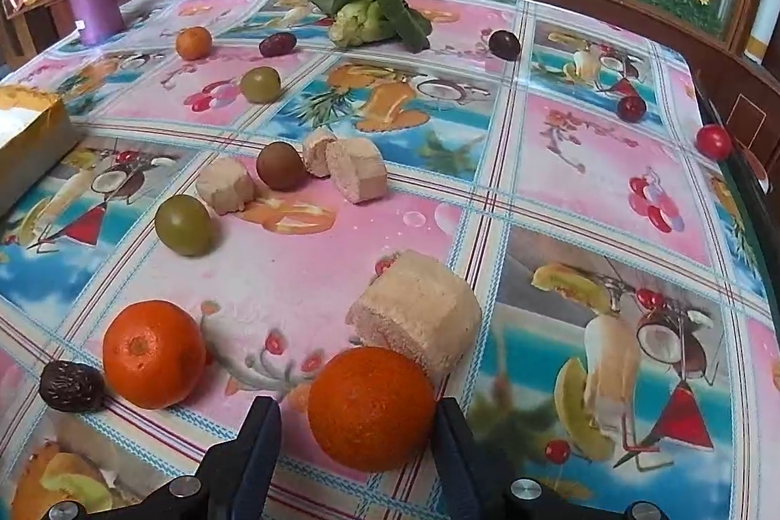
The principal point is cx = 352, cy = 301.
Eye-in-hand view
Input: How is the tall purple bottle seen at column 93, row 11 positioned relative to the camera? Give its x, y, z in centimetres, where the axes are x right, y down, z forward.
Output: (-32.0, -35.9, 35.8)
